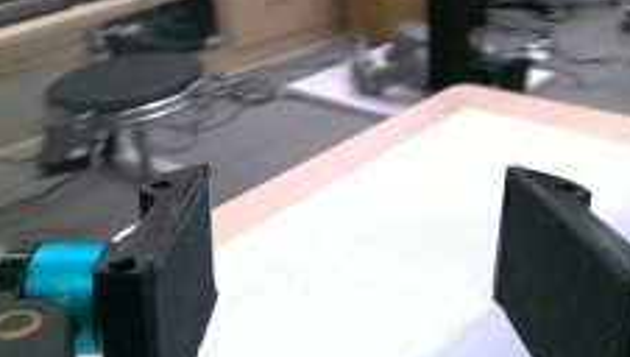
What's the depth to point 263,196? I'd say 58.3 cm.
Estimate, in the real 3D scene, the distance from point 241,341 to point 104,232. About 145.7 cm, straight-line.
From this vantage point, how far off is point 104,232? Depth: 173.1 cm.
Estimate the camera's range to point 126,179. Looks like 201.9 cm.
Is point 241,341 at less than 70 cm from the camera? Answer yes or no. yes
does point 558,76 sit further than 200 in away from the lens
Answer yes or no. no
